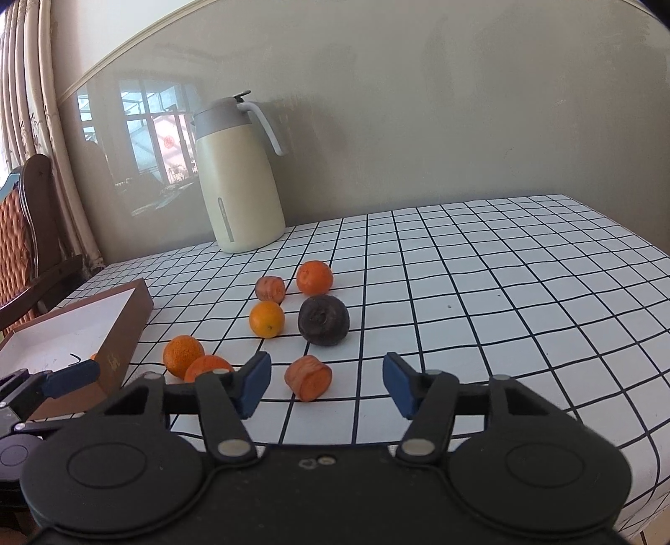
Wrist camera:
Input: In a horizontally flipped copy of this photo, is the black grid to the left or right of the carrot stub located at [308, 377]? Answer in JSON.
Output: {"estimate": "left"}
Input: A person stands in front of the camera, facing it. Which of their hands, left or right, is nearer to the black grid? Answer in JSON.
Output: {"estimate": "left"}
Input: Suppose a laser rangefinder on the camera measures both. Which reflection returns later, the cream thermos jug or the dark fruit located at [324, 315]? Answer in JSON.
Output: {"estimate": "the cream thermos jug"}
